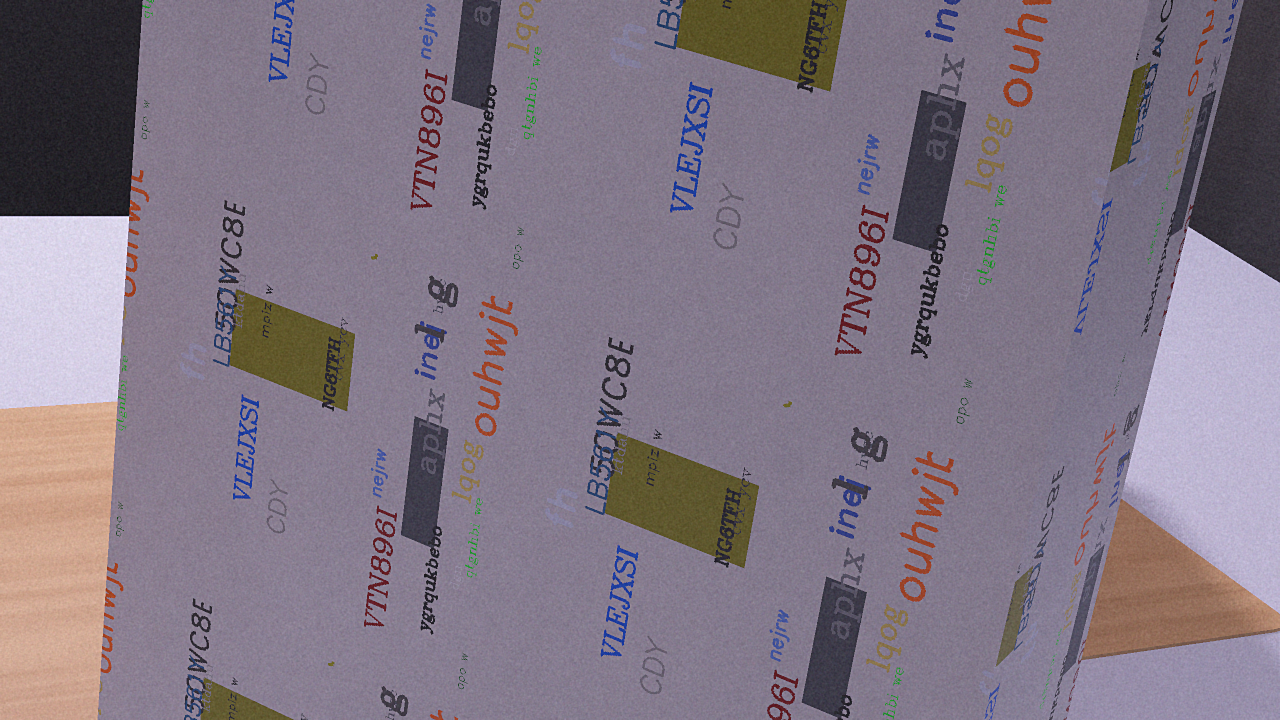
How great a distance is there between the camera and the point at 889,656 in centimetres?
38.6

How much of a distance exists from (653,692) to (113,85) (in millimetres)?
750

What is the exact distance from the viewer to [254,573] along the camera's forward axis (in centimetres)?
45.6

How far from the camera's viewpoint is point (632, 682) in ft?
1.36

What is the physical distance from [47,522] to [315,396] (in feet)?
0.76

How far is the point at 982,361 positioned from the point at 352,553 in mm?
138

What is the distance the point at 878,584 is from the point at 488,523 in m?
0.08

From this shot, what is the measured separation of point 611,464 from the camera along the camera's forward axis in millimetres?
405

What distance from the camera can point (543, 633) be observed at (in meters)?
0.42

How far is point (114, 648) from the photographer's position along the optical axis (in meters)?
0.48

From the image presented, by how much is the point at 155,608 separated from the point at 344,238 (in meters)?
0.10

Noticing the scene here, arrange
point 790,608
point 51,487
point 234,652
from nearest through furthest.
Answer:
point 790,608
point 234,652
point 51,487

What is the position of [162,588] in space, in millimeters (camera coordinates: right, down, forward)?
(-97, 46, 470)

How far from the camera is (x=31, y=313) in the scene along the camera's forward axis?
0.77 meters

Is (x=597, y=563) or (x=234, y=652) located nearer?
(x=597, y=563)

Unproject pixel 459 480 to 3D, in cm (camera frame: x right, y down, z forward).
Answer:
(-3.3, 2.2, 42.3)

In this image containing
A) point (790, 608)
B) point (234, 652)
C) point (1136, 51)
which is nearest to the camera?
point (1136, 51)

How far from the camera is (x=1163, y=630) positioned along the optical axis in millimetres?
675

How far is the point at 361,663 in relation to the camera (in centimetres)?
44.8

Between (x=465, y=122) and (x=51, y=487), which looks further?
(x=51, y=487)

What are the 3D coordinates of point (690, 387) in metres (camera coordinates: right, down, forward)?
(0.009, 0.005, 0.392)

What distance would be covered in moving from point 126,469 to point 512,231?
11.2cm
